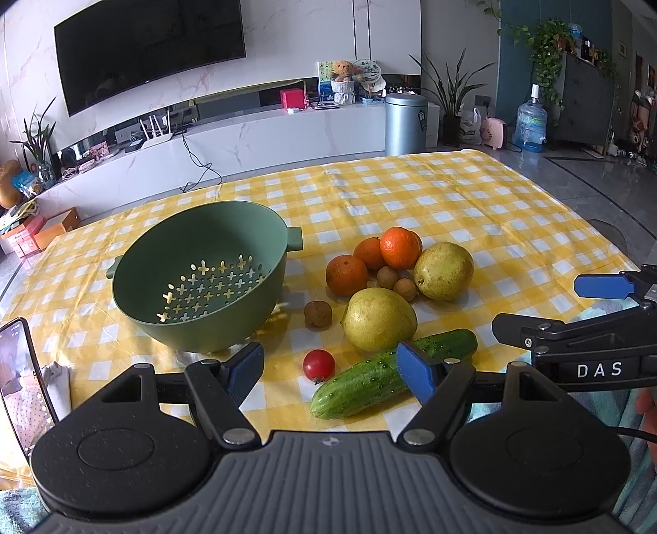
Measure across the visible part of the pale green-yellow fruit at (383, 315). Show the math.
Physical size ≈ 6.2 cm
Edge pixels: (345, 335), (408, 303)
Size in the image = √((408 - 345)² + (335 - 303)²) = 71 px
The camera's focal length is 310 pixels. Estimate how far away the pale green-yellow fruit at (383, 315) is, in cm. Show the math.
Depth = focal length · physical size / size in the image = 310 · 6.2 / 71 = 27.1 cm
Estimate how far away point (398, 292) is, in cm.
32.2
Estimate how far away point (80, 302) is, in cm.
35.6
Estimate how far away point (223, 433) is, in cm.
6.0
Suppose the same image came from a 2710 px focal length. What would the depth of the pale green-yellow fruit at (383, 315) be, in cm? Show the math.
Depth = focal length · physical size / size in the image = 2710 · 6.2 / 71 = 236.6 cm
